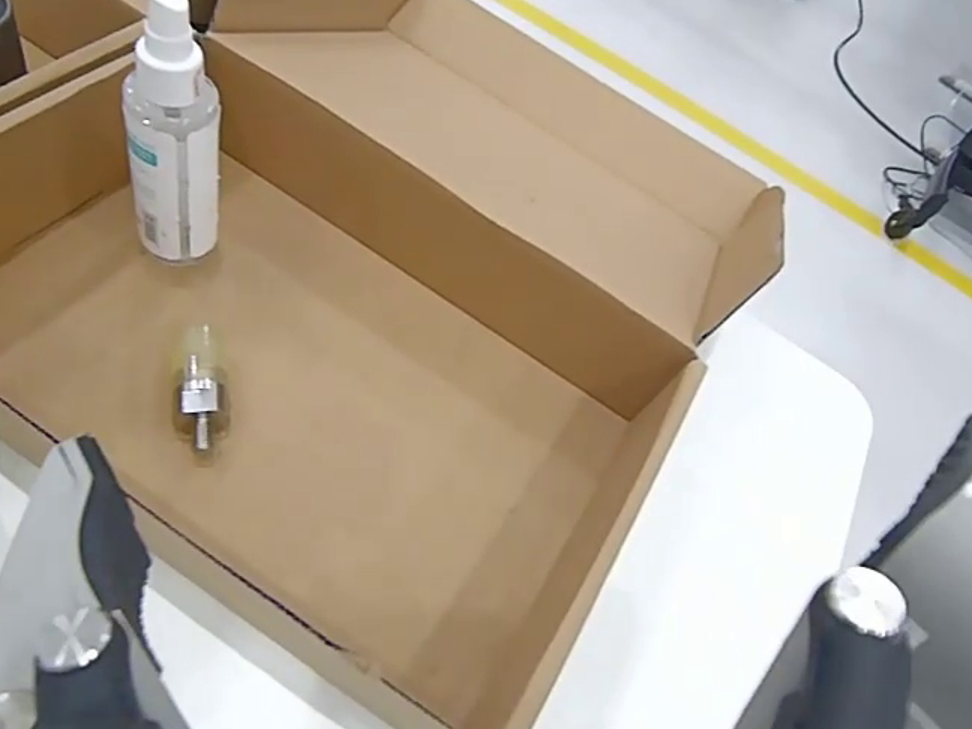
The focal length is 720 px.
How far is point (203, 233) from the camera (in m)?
0.371
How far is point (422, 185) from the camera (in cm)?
38.4
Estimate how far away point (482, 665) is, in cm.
31.8
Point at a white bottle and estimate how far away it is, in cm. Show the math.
Pixel: (170, 98)
Edges: (125, 122), (219, 122)
Apparent span = 219 - 125 = 94 px
Real span ~ 3.9 cm
Depth = focal length * real span / apparent span = 720 * 3.9 / 94 = 29.9 cm
